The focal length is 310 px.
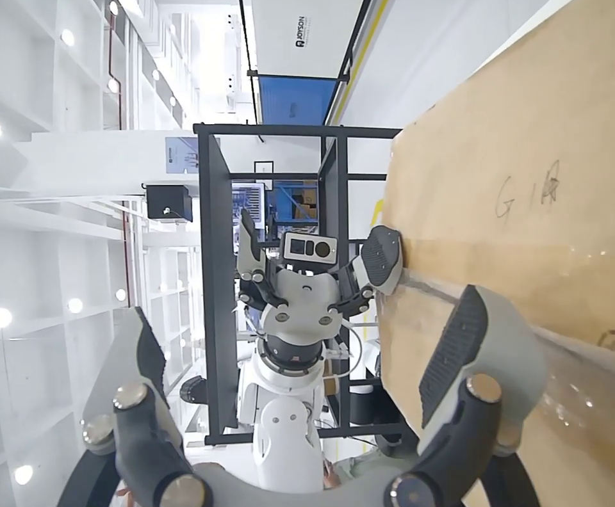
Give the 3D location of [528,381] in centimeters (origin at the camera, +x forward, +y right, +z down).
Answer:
(7.2, 5.5, 3.2)

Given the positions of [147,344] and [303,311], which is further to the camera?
[303,311]

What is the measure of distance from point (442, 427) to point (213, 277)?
2.325ft

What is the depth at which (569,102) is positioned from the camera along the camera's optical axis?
0.355 ft

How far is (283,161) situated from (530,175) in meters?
3.561

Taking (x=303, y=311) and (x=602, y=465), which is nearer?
(x=602, y=465)

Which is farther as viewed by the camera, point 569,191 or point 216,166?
point 216,166

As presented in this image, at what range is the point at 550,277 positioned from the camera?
0.371 feet

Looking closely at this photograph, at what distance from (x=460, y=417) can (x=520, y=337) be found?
2.8 centimetres

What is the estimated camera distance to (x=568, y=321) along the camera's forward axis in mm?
104

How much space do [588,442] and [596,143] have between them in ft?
0.330

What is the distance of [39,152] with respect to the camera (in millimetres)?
2747

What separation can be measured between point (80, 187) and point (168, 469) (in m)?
3.483

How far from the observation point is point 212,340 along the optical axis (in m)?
0.705

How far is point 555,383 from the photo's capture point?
4.25 inches

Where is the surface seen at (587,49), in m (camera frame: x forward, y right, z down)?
(0.100, 0.097, -0.071)

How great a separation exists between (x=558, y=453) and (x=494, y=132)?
142 mm

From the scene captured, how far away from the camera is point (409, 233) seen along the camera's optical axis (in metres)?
0.241

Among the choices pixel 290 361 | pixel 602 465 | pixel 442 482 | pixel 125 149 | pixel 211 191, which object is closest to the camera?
pixel 442 482

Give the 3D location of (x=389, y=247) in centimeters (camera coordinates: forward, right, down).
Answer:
(24.5, 6.3, -0.2)

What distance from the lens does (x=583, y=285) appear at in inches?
3.91

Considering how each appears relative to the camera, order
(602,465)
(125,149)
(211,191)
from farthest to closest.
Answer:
(125,149) → (211,191) → (602,465)

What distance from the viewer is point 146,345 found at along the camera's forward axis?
3.70 inches
